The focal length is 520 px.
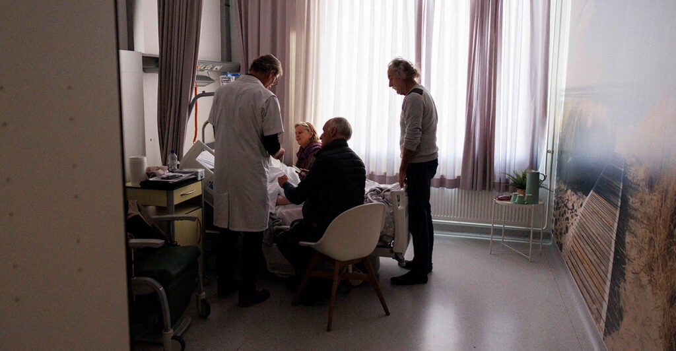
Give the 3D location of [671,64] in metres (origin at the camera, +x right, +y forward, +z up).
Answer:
(1.07, 1.69, 0.36)

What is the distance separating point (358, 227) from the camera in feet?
9.08

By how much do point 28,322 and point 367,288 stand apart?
2.79 m

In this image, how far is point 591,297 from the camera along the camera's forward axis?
2668mm

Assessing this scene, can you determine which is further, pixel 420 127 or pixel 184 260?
pixel 420 127

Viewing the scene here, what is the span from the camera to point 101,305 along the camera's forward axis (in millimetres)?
965

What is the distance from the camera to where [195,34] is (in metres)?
3.64

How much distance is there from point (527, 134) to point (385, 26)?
158 cm

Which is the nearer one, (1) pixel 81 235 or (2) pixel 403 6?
(1) pixel 81 235

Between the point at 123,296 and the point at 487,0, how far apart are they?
163 inches

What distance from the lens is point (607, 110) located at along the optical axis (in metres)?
2.52

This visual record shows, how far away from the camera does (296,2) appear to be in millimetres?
4871

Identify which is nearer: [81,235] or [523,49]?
[81,235]

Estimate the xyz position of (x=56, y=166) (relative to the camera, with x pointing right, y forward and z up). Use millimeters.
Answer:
(-453, 844, 14)

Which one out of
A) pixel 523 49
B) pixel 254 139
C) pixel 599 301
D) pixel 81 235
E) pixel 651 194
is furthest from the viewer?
pixel 523 49

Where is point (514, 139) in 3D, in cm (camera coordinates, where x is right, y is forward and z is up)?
(154, 456, 31)

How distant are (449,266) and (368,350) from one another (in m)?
1.53

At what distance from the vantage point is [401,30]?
4.70 metres

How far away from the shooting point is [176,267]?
255 cm

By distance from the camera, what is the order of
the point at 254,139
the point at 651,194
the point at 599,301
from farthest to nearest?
the point at 254,139 > the point at 599,301 > the point at 651,194

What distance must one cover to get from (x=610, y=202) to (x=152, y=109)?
307 cm

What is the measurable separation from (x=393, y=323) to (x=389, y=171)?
2.08m

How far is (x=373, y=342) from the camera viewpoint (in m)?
2.72
